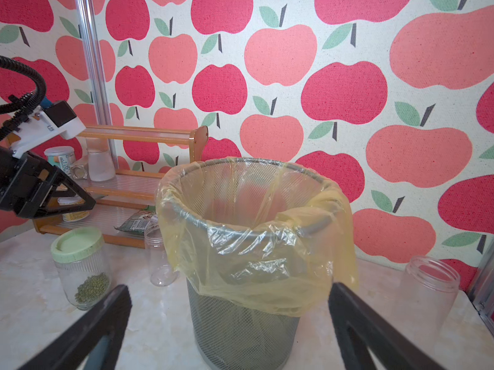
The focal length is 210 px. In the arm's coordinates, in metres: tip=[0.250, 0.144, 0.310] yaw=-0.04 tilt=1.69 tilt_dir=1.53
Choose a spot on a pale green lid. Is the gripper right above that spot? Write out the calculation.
Pale green lid: at (80, 241)
Going straight down, the gripper lands: below the image
Error right in the image ≈ -0.269 m
Error up in the image ≈ 0.250 m
Image right, in the arm's axes = (cos(yaw), sin(yaw)) = (cos(-0.04), sin(-0.04)) = (0.999, -0.040)
Image up, in the arm's axes = (-sin(yaw), cos(yaw)) = (0.040, 0.999)
Move = error right × image right + error up × image up = -0.269 × (0.999, -0.040) + 0.250 × (0.040, 0.999) = (-0.259, 0.261) m
Target = tip + move = (0.250, 0.144) + (-0.259, 0.261) = (-0.009, 0.405) m
Length of the move = √((-0.259)² + 0.261²) = 0.368 m
Lined up (within 0.02 m)? 0.368 ≥ 0.02, so no
